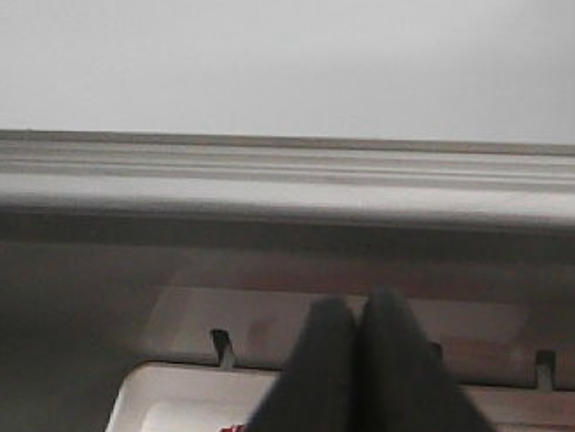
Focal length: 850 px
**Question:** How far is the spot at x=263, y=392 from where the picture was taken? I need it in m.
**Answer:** Roughly 0.345 m.

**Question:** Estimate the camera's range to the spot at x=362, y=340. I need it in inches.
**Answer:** Roughly 3.9 in.

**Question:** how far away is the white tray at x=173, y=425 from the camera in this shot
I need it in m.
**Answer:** Roughly 0.345 m.

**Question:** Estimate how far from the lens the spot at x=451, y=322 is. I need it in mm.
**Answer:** Roughly 316 mm.

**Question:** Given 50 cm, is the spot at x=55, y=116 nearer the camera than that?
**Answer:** Yes.

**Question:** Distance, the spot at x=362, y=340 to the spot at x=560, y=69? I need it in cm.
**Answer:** Roughly 12.8 cm.

